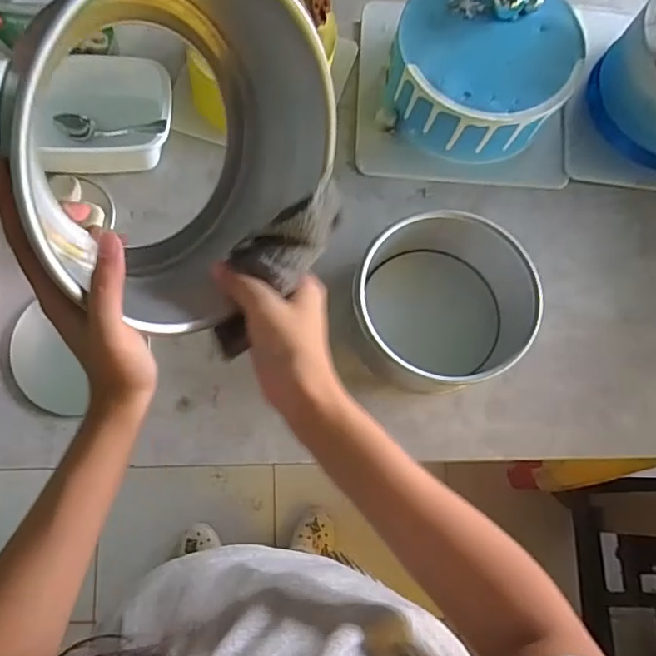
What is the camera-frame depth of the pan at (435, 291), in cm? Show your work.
Opposite edges: (352, 302), (543, 302)
Actual span across the line of sight: about 21.1 cm
Span in the image = 543 - 352 = 191 px
Focal length: about 550 px
Distance = focal length * actual span / span in the image = 550 * 21.1 / 191 = 60.8 cm
